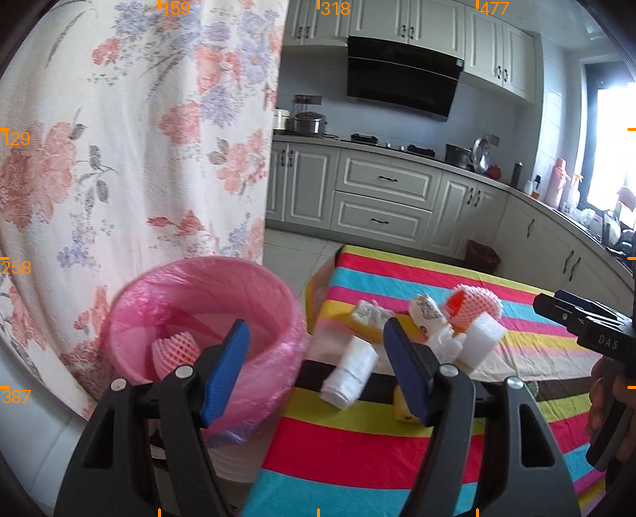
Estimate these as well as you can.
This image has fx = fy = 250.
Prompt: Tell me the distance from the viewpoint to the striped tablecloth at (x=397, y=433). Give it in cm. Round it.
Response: Maybe 22 cm.

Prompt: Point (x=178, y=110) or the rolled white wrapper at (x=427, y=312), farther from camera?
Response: The rolled white wrapper at (x=427, y=312).

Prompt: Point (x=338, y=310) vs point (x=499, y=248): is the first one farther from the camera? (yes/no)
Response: no

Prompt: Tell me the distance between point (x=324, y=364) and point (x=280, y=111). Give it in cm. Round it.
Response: ~198 cm

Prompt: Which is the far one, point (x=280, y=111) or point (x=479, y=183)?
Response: Point (x=280, y=111), by depth.

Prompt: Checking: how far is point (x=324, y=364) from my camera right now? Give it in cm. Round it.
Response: Looks like 30 cm.

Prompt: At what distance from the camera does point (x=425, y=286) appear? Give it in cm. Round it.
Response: About 47 cm from the camera.

